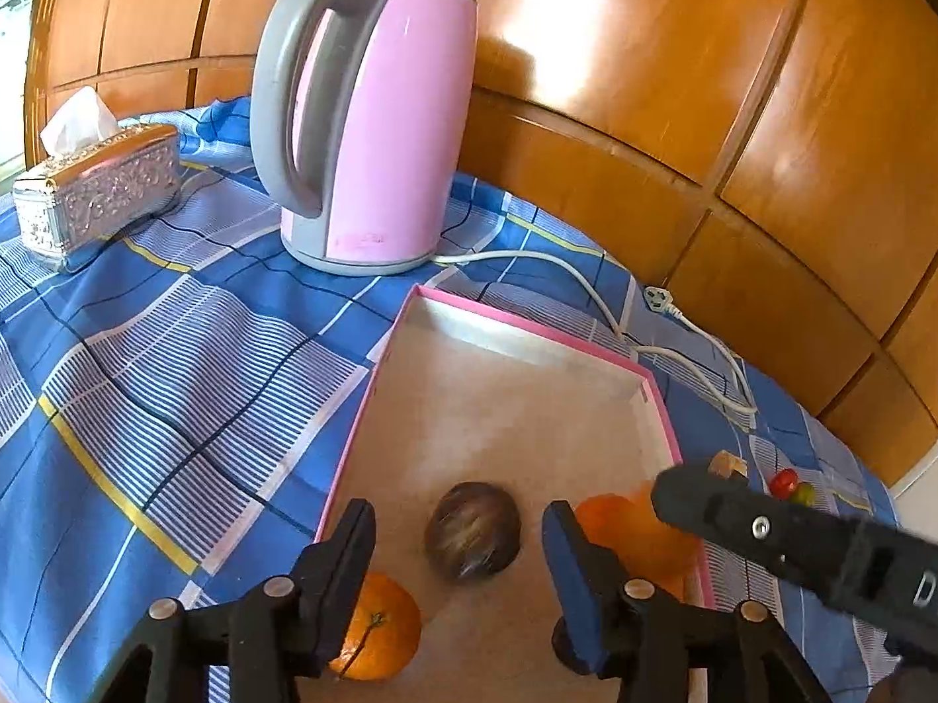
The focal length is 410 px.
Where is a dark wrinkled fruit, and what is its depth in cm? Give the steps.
Location: (473, 533)
Edge pixels: (425, 531), (520, 531)
Apparent size = 520 - 425 = 95 px
Real size ~ 4.0 cm
Depth = focal length * real size / apparent size = 410 * 4.0 / 95 = 17.3 cm
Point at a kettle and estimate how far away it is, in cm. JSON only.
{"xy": [385, 180], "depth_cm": 25.3}
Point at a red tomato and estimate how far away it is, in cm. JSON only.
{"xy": [785, 482], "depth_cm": 28.2}
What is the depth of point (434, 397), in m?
0.235
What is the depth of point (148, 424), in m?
0.165
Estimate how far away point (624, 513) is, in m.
0.173
